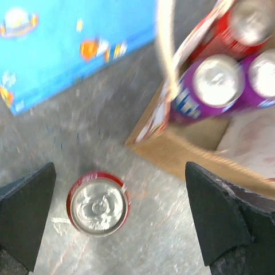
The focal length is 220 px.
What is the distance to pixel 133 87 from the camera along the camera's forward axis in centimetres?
34.8

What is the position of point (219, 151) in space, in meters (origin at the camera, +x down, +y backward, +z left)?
(0.022, -0.359, -0.127)

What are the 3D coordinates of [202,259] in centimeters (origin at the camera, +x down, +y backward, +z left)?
(18.2, -33.8, -9.6)

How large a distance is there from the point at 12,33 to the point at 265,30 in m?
0.333

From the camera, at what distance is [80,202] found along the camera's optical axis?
0.683 feet

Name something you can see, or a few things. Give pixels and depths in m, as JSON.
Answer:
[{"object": "flat blue picture book", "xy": [62, 45], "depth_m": 0.324}, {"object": "loose red can", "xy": [99, 206], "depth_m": 0.211}]

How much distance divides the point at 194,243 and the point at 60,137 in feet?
0.835

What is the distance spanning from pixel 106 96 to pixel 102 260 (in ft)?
0.781

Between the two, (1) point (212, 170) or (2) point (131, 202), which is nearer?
(1) point (212, 170)

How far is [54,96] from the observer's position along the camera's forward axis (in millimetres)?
324

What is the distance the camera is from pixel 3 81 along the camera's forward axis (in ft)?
0.975

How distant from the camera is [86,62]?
0.328 metres

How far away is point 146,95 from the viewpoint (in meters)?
0.350

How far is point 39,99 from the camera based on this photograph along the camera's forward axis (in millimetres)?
315

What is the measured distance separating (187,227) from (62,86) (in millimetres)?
279

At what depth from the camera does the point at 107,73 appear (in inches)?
13.50

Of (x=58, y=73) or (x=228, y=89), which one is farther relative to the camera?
(x=58, y=73)
